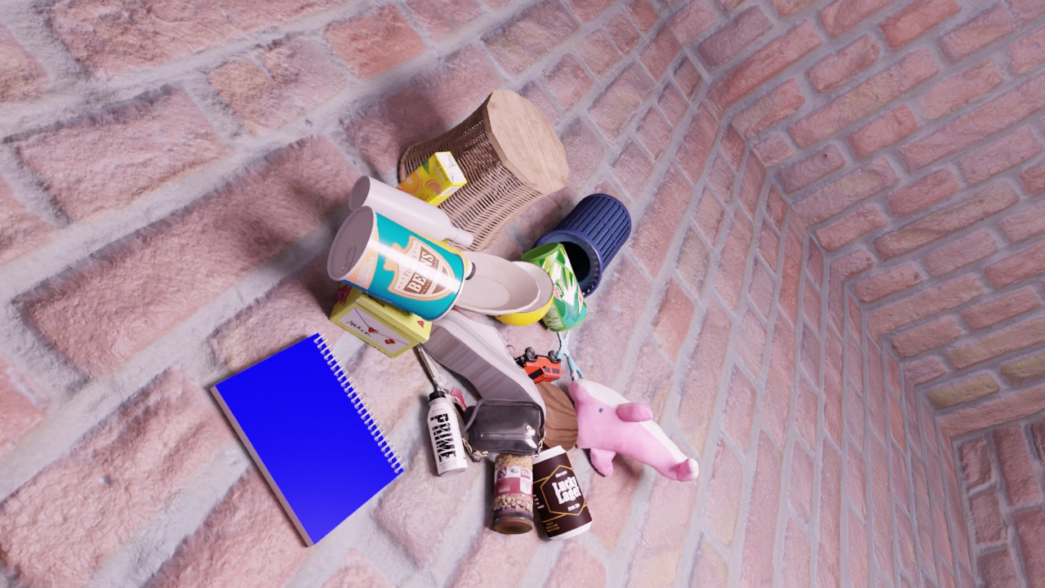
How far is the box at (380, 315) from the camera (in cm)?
107.8
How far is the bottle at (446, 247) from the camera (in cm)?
106.3
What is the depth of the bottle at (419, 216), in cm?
106.8
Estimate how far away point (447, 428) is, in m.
1.020
